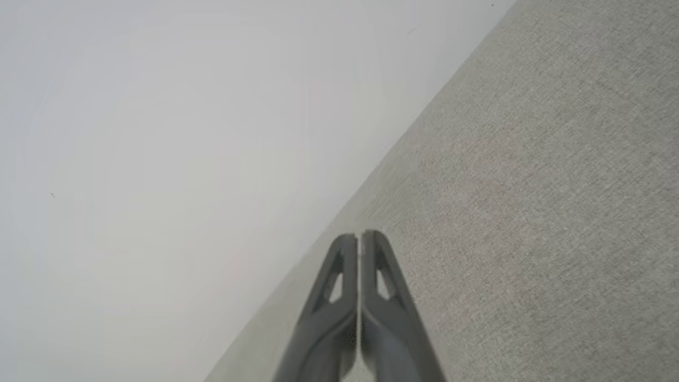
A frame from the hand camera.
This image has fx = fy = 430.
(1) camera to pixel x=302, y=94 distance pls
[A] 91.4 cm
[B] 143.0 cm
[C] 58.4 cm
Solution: C
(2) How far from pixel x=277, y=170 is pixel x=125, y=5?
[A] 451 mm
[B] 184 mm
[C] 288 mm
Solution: C
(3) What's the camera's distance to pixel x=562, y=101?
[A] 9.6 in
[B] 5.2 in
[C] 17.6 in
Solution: A
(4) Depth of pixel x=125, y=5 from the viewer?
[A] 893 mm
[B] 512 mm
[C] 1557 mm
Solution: B
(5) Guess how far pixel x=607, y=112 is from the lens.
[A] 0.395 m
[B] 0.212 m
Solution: B
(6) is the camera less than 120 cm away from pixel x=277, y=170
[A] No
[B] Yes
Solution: B
